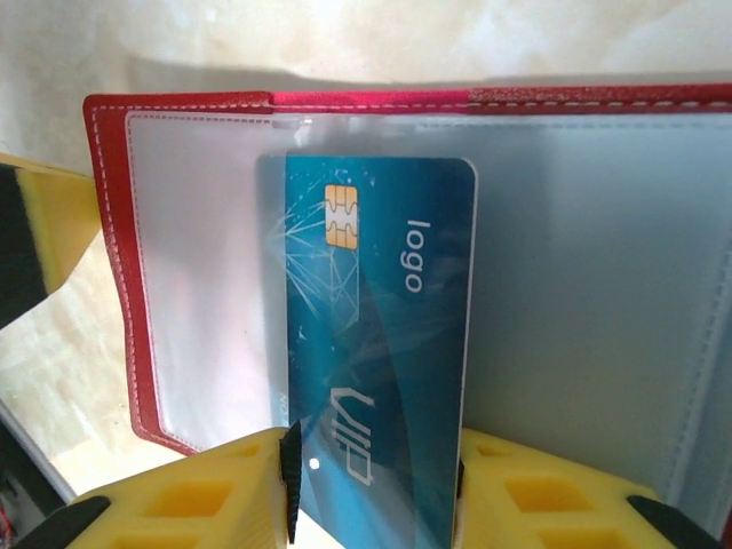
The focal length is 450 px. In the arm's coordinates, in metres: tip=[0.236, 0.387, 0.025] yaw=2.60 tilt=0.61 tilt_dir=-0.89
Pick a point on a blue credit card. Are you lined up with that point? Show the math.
Blue credit card: at (378, 344)
Going straight down, the gripper lands at: (369, 449)
Error right in the image ≈ 0.006 m
Error up in the image ≈ 0.027 m
Image right, in the arm's axes = (cos(yaw), sin(yaw)) = (cos(2.60), sin(2.60)) = (-0.857, 0.516)
Image up, in the arm's axes = (-sin(yaw), cos(yaw)) = (-0.516, -0.857)
Move = error right × image right + error up × image up = 0.006 × (-0.857, 0.516) + 0.027 × (-0.516, -0.857) = (-0.019, -0.020) m
Target = tip + move = (0.236, 0.387) + (-0.019, -0.020) = (0.217, 0.367) m
Length of the move = √((-0.019)² + (-0.020)²) = 0.028 m
Lined up (within 0.02 m)? 0.028 ≥ 0.02, so no
